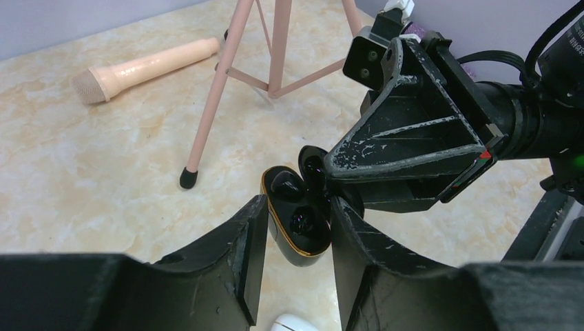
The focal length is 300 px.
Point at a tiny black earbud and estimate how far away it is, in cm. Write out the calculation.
Position in the image: (286, 186)
Edge pixels: (274, 179), (303, 194)
Apparent span = √((303 − 274)² + (194 − 179)²) = 33 px
True span ≈ 1.7 cm
Distance = focal length × true span / apparent span = 300 × 1.7 / 33 = 15.5 cm
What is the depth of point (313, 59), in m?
0.565
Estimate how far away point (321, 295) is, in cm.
33.1
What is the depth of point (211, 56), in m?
0.530
